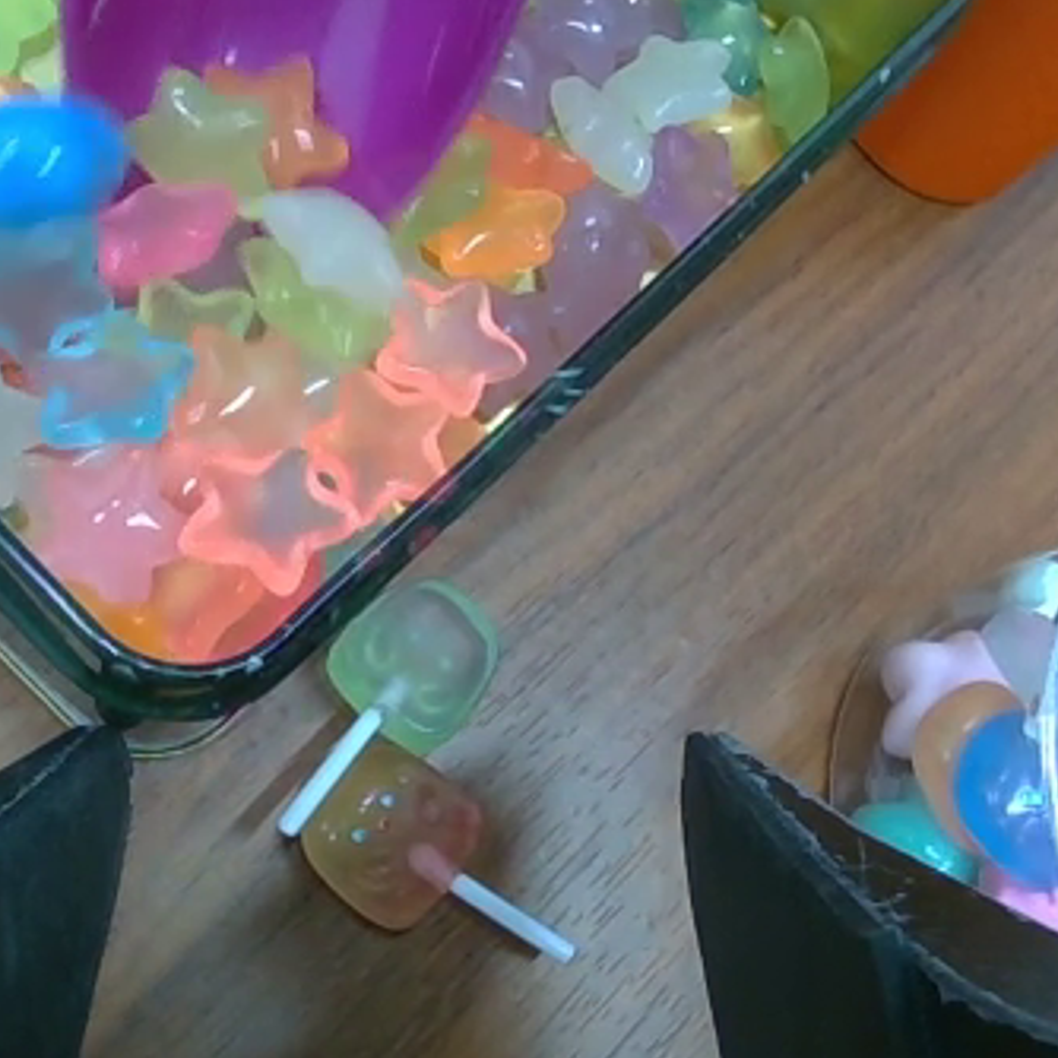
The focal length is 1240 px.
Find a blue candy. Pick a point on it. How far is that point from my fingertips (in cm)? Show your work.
Where the fingertips would meet: pixel (405, 765), depth: about 14.8 cm
Blue candy: pixel (33, 156), depth: about 14.9 cm
Ahead = object depth - fingertip depth = 14.9 - 14.8 = 0.1 cm
Right of the fingertips: about -4.5 cm
Down from the fingertips: about -7.4 cm
Total distance = sqrt(ahead^2 + right^2 + down^2) = sqrt(0.1^2 + (-4.5)^2 + (-7.4)^2) = 8.7 cm
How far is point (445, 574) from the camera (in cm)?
18.2
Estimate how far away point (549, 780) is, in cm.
17.9
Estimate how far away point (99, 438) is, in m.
0.143
